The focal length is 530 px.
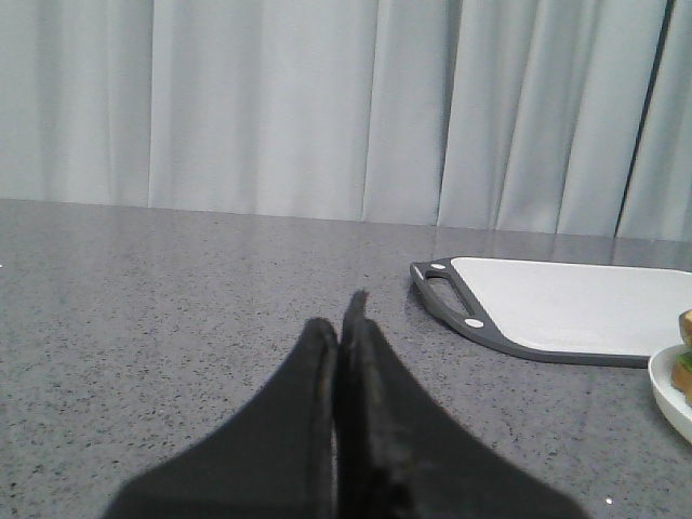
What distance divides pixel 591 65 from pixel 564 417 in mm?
614

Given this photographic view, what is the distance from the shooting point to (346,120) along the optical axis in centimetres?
77.0

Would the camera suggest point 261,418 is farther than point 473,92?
No

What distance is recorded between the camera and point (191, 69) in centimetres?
73.8

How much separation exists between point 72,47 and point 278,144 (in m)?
0.30

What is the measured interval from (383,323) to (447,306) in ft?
0.20

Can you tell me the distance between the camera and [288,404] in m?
0.08

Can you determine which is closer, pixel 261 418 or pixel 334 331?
pixel 261 418

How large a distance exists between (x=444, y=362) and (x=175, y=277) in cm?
27.3

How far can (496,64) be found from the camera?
29.87 inches

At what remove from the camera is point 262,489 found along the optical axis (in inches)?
2.25

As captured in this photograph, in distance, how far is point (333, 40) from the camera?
74.1 cm

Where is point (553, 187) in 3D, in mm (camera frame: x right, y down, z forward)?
(319, -74, 824)

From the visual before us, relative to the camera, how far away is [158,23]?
71.9 centimetres

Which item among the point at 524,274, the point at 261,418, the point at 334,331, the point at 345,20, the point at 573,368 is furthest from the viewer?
the point at 345,20

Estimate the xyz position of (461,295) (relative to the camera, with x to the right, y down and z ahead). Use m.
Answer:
(0.110, 0.058, 0.510)

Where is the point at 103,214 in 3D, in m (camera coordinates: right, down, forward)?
(-0.333, -0.028, 0.729)

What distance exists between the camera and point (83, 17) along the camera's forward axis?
713 mm

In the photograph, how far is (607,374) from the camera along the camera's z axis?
382 millimetres

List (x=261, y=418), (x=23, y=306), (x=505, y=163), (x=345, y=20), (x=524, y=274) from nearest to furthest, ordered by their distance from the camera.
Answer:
1. (x=261, y=418)
2. (x=23, y=306)
3. (x=524, y=274)
4. (x=345, y=20)
5. (x=505, y=163)

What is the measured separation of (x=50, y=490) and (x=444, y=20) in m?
0.70

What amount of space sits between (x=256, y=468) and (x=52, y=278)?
0.50 metres

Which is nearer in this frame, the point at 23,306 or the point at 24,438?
the point at 24,438
